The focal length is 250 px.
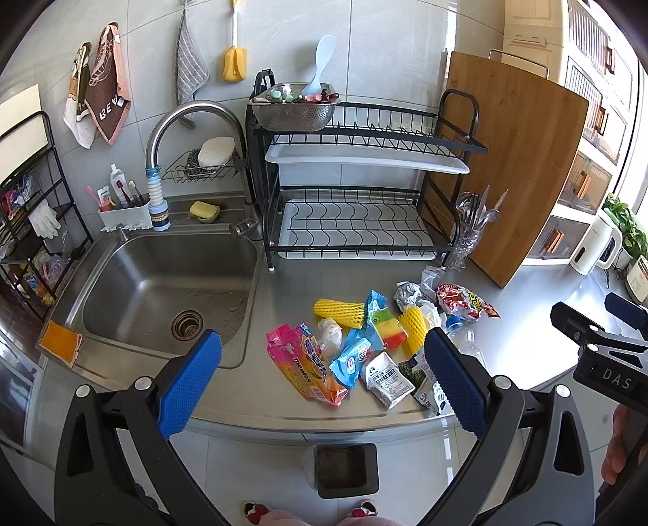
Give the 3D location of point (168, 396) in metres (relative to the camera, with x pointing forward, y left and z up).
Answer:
(0.061, 0.052, -0.045)

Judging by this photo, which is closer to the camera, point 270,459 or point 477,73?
point 477,73

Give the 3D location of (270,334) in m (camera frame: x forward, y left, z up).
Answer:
(0.416, 0.095, -0.129)

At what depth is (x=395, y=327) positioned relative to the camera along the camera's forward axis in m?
0.412

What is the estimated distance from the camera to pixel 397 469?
771mm

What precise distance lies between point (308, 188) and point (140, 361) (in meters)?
0.585

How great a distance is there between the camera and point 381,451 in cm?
83.7

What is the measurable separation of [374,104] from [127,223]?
2.660 ft

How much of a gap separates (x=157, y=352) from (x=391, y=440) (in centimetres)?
101.1

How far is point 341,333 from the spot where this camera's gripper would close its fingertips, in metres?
0.293

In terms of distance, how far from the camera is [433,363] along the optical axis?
97mm

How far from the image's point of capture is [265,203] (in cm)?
47.9

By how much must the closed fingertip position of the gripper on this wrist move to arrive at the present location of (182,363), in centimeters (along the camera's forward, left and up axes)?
(-5.3, 5.4, -0.4)

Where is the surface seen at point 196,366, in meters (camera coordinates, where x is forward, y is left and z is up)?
(0.082, 0.051, -0.042)

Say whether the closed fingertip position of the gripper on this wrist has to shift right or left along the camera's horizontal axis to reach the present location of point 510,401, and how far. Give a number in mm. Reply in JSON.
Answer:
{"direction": "right", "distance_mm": 60}

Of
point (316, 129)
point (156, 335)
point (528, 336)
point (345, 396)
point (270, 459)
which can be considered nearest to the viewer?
point (316, 129)

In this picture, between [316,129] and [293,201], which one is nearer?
[316,129]

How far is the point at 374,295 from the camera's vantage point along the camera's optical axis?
0.464m

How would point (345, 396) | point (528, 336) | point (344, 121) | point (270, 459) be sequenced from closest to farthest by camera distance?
point (345, 396), point (528, 336), point (344, 121), point (270, 459)

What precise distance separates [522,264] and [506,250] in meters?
0.194

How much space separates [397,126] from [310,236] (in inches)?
14.46

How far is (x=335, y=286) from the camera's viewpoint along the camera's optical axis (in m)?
0.510

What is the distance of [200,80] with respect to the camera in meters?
0.408

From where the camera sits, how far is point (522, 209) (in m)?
0.402

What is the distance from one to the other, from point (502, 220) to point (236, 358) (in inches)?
24.43

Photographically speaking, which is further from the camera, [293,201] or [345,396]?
[293,201]

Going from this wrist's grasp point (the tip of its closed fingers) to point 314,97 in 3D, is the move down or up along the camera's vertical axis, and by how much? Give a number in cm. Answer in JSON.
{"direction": "up", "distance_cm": 21.4}
